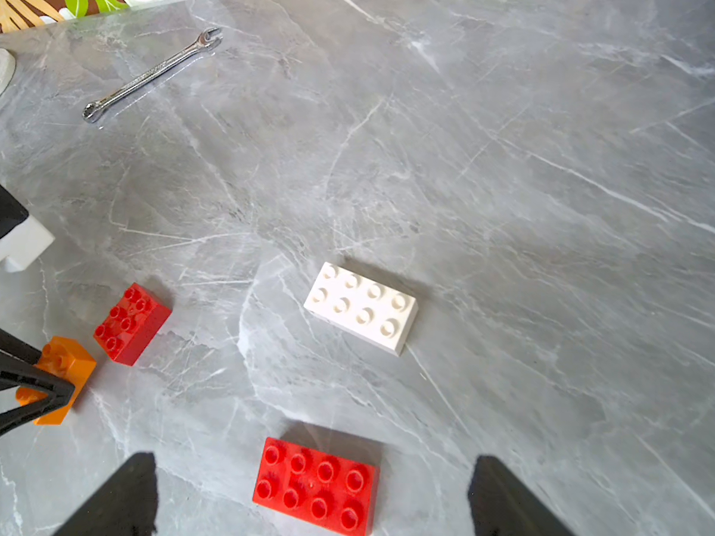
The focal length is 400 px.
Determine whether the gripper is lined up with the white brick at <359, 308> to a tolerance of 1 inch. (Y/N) N
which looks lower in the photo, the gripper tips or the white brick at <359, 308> the gripper tips
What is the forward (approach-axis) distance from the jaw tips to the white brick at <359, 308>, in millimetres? 142 millimetres
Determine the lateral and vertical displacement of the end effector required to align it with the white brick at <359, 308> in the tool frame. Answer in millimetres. right: 27 millimetres; down: 53 millimetres
